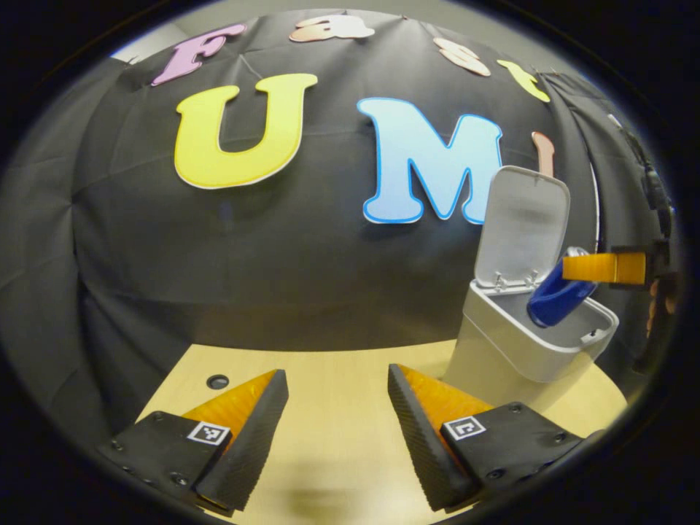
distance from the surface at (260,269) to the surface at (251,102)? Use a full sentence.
Taking depth into account, the surface at (260,269) and the surface at (251,102) are 41.9 cm apart.
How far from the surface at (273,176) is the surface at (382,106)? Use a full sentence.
As the crow flies, the surface at (382,106) to the surface at (273,176) is 28.6 cm.
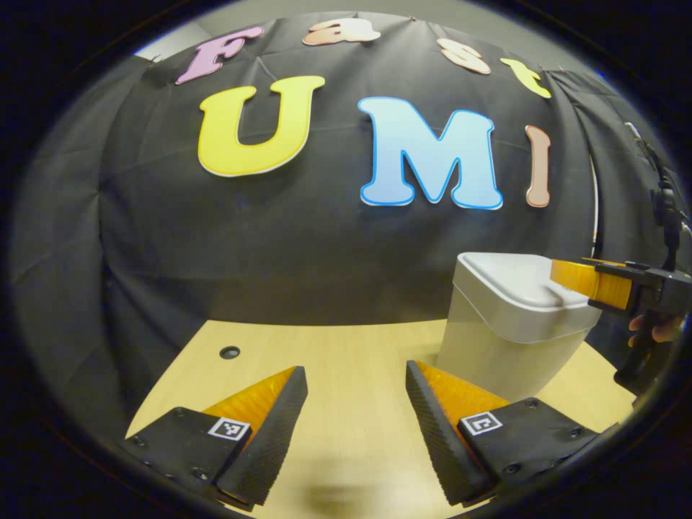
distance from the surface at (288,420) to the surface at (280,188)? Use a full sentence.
Taking depth into account, the surface at (288,420) and the surface at (280,188) are 49.8 cm apart.
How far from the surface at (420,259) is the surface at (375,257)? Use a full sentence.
As the crow flies, the surface at (375,257) to the surface at (420,259) is 12.2 cm.
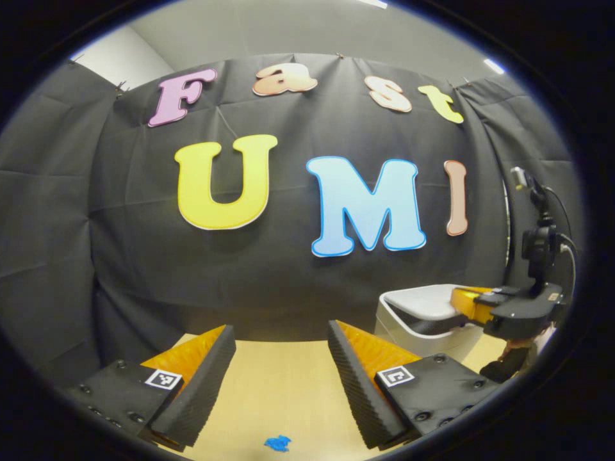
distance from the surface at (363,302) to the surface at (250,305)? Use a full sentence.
Taking depth into account, the surface at (363,302) and the surface at (250,305) are 37.4 cm apart.
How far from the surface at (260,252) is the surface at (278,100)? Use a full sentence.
As the crow flies, the surface at (278,100) to the surface at (260,252) is 56.7 cm.
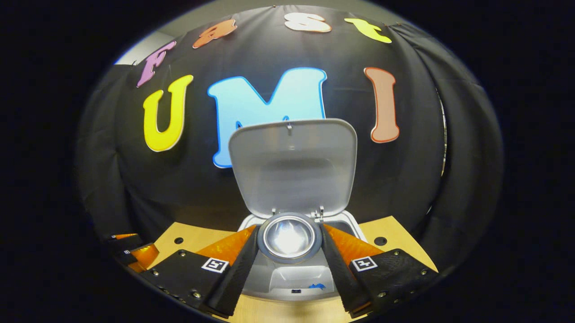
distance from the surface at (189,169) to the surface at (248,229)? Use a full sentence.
Taking depth into account, the surface at (189,169) and the surface at (248,229) are 44.5 cm apart.
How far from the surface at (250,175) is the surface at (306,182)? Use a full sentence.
As the crow flies, the surface at (306,182) to the surface at (250,175) is 9.2 cm.
